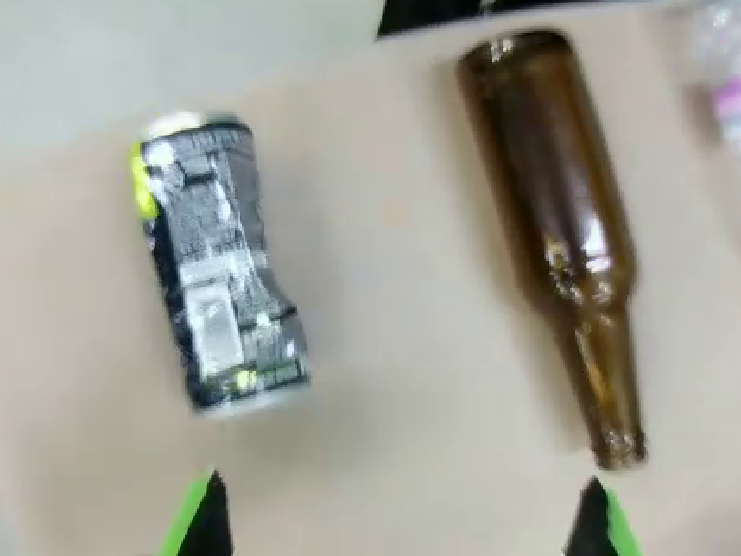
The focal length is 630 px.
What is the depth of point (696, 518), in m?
0.313
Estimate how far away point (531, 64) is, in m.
0.229
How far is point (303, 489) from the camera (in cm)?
29.0
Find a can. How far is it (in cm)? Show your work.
Pixel: (216, 285)
Opposite edges: (179, 112), (256, 403)
Size in the image = √((256 − 179)² + (403 − 112)²) = 301 px
Real size ≈ 11.8 cm
Distance = focal length × real size / size in the image = 630 × 11.8 / 301 = 24.7 cm
